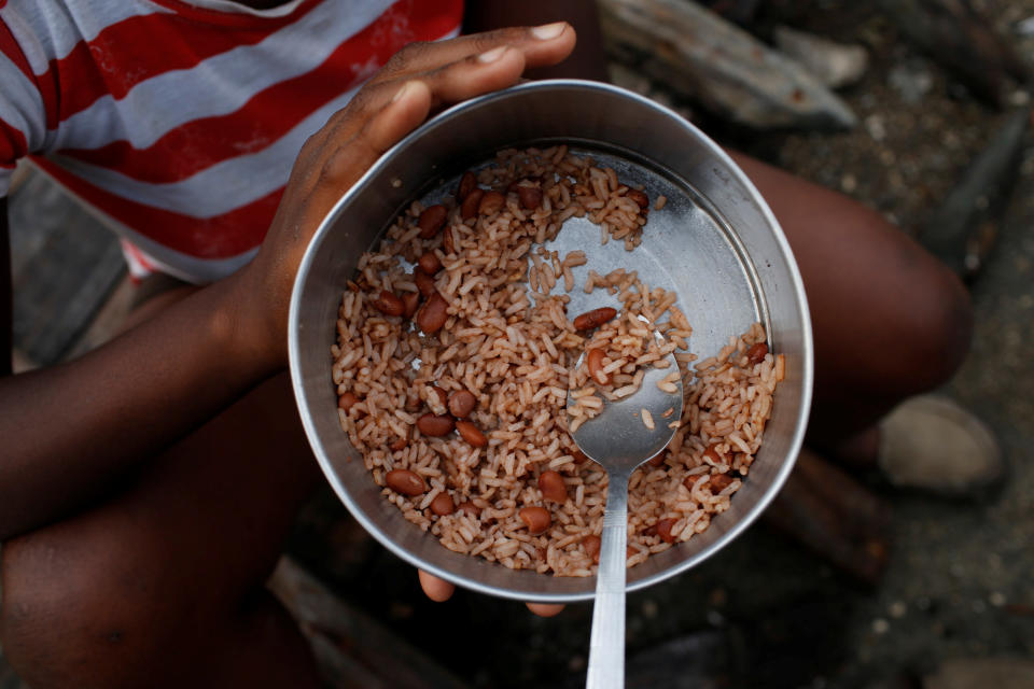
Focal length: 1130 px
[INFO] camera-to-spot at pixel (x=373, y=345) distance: 40.8 cm.
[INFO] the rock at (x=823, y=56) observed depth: 71.3 cm.
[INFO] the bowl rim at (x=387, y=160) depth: 36.5 cm.
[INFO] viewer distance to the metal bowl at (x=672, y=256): 42.5 cm.
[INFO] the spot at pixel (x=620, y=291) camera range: 41.9 cm.
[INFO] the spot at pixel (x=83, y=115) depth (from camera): 41.2 cm.
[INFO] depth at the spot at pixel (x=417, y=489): 40.0 cm.
